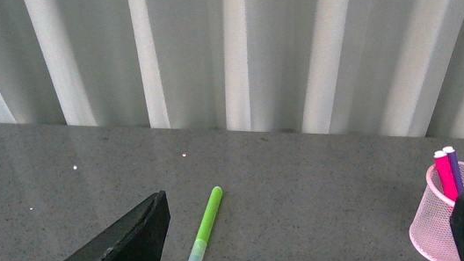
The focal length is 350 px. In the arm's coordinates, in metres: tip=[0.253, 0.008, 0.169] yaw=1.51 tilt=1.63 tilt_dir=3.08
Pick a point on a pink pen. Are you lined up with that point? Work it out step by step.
Pink pen: pixel (442, 159)
Where the gripper would land if it went straight down: below the image
Offset right in the image ~ 0.179 m
Offset up in the image ~ 0.249 m
Image right, in the arm's axes = (cos(yaw), sin(yaw)) = (cos(1.51), sin(1.51)) = (0.061, 0.998)
Image up, in the arm's axes = (-sin(yaw), cos(yaw)) = (-0.998, 0.061)
Move = offset right * image right + offset up * image up = 0.179 * (0.061, 0.998) + 0.249 * (-0.998, 0.061) = (-0.238, 0.194) m
Target = tip + move = (0.253, 0.008) + (-0.238, 0.194) = (0.015, 0.202) m
Distance to move = sqrt((-0.238)**2 + 0.194**2) = 0.307 m
Lined up (within 0.02 m)? 0.307 >= 0.02, so no
